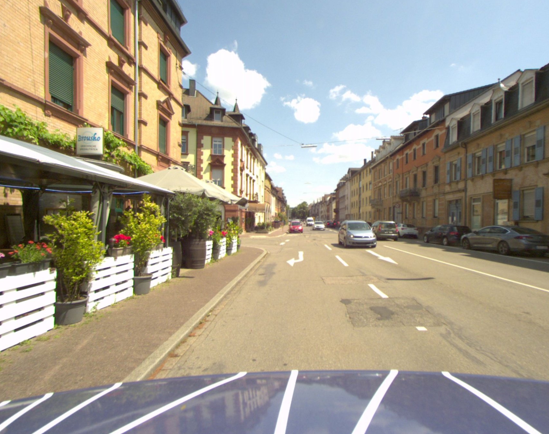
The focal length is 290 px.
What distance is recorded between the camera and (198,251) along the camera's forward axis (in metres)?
9.30

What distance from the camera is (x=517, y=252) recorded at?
12273 mm

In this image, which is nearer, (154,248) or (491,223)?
(154,248)

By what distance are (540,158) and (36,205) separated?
22115 mm

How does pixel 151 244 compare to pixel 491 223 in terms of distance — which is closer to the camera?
pixel 151 244

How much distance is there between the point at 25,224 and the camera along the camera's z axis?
24.1 feet

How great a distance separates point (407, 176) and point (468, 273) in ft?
96.2

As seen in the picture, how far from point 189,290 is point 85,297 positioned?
8.52ft

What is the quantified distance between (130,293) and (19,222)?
3692 mm

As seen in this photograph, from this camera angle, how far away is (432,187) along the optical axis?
27994 millimetres

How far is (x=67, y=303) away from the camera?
4.92m

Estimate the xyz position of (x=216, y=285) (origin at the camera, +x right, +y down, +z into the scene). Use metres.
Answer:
(-1.48, 1.80, 7.83)

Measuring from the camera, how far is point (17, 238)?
7.56 m

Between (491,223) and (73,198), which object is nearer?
(73,198)

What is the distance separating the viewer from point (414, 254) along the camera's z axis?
14.1 meters

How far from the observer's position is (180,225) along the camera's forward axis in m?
7.69

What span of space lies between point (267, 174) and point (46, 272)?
2114 inches

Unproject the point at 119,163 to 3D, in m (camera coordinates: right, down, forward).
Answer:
(-5.64, -1.96, 11.30)

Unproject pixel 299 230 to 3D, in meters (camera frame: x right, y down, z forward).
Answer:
(3.36, 1.78, 37.67)

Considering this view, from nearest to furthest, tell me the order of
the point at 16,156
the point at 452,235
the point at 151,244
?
the point at 16,156 → the point at 151,244 → the point at 452,235

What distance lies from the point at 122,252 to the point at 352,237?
43.4 feet

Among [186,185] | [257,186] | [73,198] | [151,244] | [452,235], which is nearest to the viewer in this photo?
[151,244]

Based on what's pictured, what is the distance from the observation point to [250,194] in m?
39.0
